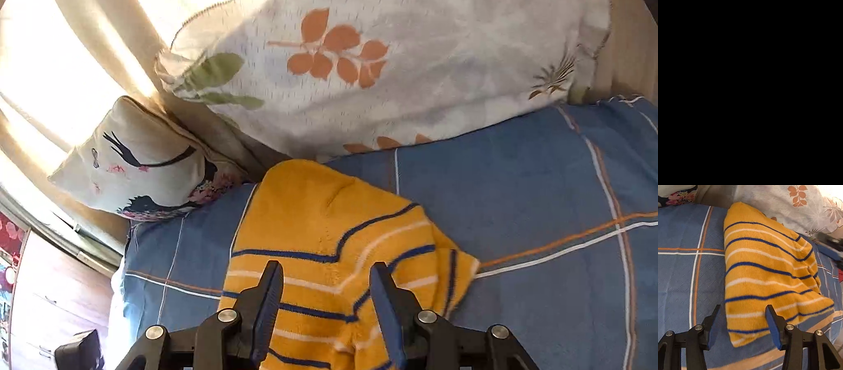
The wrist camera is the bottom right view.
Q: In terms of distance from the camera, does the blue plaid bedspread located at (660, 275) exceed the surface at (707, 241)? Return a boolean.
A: False
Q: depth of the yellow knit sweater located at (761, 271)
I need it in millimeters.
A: Around 142 millimeters.
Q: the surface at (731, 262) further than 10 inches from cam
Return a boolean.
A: False
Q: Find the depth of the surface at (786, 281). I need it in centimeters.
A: Approximately 15.9 centimeters.
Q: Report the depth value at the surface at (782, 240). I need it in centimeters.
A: It's roughly 18.2 centimeters from the lens.
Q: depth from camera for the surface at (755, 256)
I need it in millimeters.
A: 143 millimeters, roughly.
